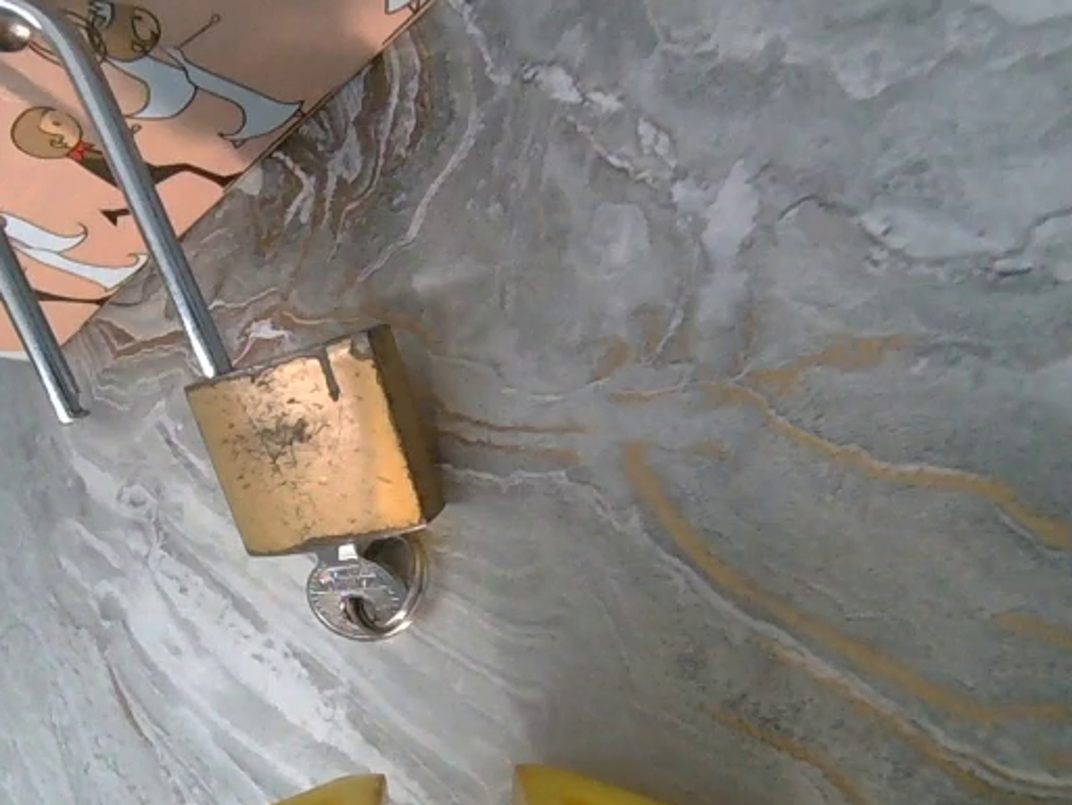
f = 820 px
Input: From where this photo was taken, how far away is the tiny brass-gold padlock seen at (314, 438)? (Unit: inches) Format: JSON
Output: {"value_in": 4.1}
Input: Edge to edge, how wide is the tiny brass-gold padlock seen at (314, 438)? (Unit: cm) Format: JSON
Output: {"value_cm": 2.9}
